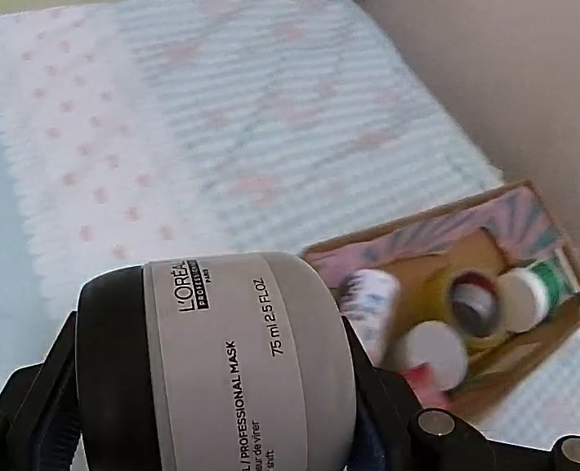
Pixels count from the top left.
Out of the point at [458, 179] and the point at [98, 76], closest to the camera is the point at [98, 76].
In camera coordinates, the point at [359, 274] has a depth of 45.1 centimetres.
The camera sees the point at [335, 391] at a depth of 8.8 centimetres.
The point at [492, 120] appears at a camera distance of 82.8 centimetres.
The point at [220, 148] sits 52.1 centimetres from the camera.
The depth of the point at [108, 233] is 43.1 centimetres.
